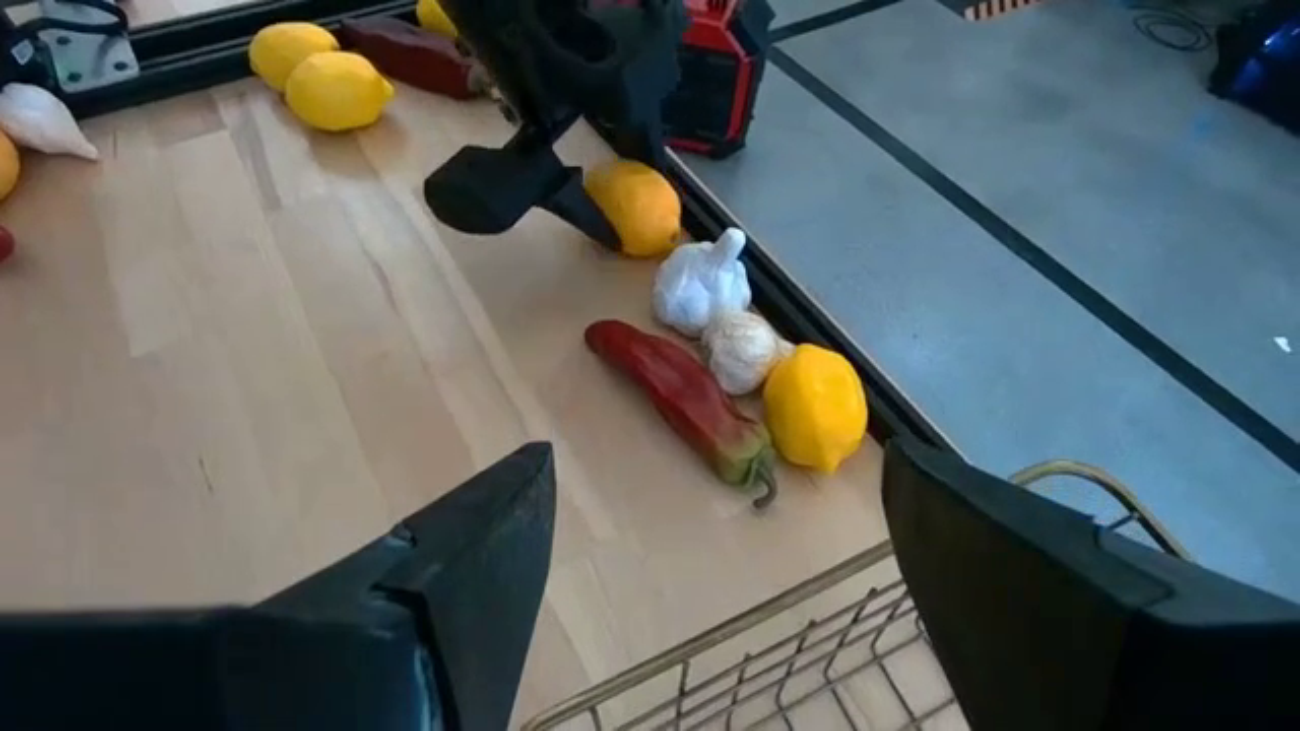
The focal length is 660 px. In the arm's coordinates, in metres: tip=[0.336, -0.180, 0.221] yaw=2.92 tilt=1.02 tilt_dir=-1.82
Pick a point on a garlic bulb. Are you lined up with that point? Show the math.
Garlic bulb: at (746, 346)
Where the gripper would land if it went straight down: (667, 653)
Error right in the picture ≈ 0.050 m
Error up in the picture ≈ 0.176 m
Picture right, in the arm's axes = (cos(yaw), sin(yaw)) = (cos(2.92), sin(2.92)) = (-0.976, 0.220)
Picture up, in the arm's axes = (-sin(yaw), cos(yaw)) = (-0.220, -0.976)
Move = error right * picture right + error up * picture up = 0.050 * (-0.976, 0.220) + 0.176 * (-0.220, -0.976) = (-0.088, -0.161) m
Goal = tip + move = (0.336, -0.180) + (-0.088, -0.161) = (0.248, -0.341) m
Length of the move = sqrt((-0.088)^2 + (-0.161)^2) = 0.183 m
Lined up (within 0.02 m)? 0.183 >= 0.02, so no
